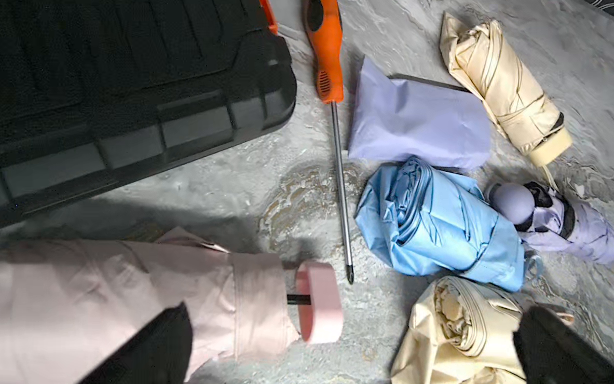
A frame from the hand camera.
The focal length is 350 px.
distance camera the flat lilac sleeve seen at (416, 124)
~12.7 in
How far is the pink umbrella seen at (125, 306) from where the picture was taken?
~7.9 in
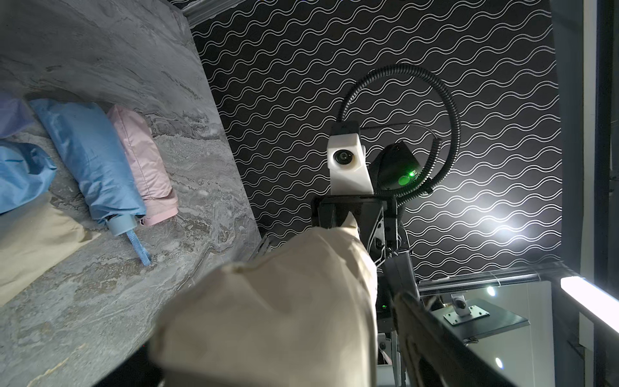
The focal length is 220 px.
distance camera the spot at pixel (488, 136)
~24.1 in
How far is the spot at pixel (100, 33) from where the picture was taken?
~15.2 in
